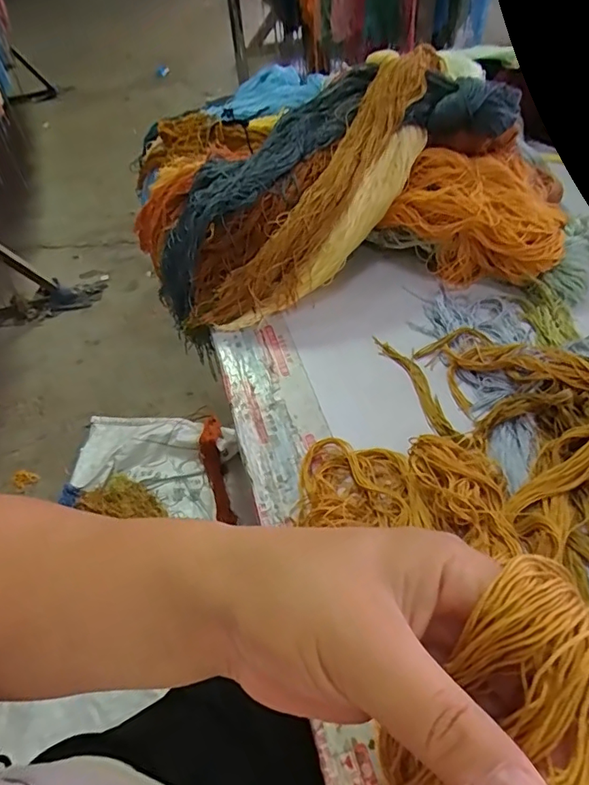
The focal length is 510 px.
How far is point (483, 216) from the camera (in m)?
0.54
